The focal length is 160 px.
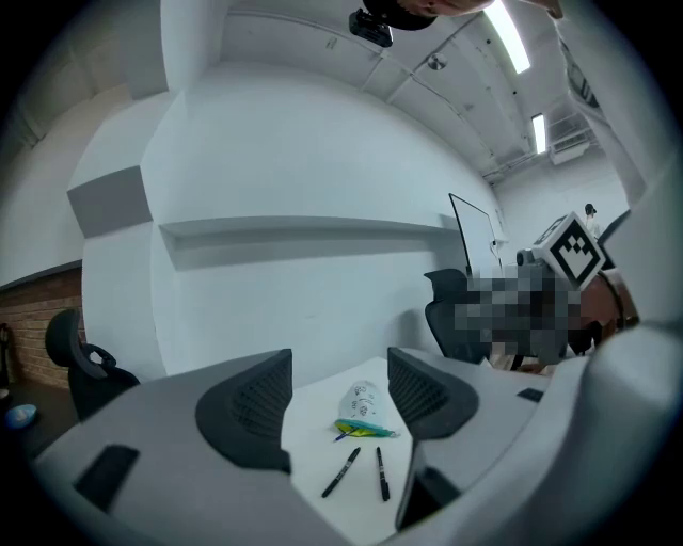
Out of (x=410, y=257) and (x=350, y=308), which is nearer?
(x=350, y=308)

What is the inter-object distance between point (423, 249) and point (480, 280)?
0.533 meters

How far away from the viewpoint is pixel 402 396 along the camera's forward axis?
70 mm

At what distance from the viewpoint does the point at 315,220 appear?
71.3 centimetres

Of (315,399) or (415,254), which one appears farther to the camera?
(415,254)

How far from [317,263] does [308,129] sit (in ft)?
2.585

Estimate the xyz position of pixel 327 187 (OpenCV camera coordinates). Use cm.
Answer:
(-6.7, -40.1, 72.3)

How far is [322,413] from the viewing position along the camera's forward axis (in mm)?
429

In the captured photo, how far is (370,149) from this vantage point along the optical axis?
945mm

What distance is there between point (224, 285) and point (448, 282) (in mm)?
1142

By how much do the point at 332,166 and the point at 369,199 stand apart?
0.268 metres

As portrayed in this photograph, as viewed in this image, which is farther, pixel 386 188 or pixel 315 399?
pixel 386 188

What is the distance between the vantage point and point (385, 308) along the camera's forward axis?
0.955 m

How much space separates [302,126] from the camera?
72.9 centimetres

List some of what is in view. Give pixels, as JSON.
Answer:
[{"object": "pens", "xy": [343, 471]}]

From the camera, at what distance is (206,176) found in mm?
479

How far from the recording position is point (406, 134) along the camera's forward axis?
4.217 ft

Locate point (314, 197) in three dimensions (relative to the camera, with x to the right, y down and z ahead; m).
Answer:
(-0.120, -0.326, 0.681)
